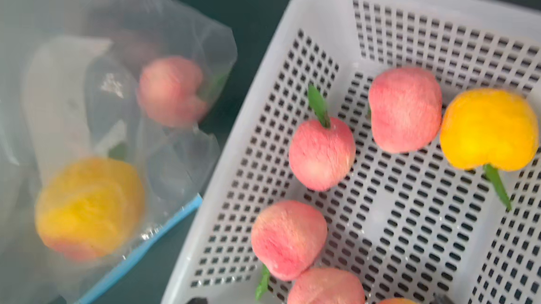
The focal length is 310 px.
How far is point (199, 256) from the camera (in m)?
0.29
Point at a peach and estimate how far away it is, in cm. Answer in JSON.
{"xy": [326, 298], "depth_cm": 27.1}
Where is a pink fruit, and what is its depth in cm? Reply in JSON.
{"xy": [404, 94], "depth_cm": 26.9}
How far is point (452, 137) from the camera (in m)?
0.26
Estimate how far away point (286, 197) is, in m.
0.35
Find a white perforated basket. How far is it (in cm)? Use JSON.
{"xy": [426, 236], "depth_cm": 31.2}
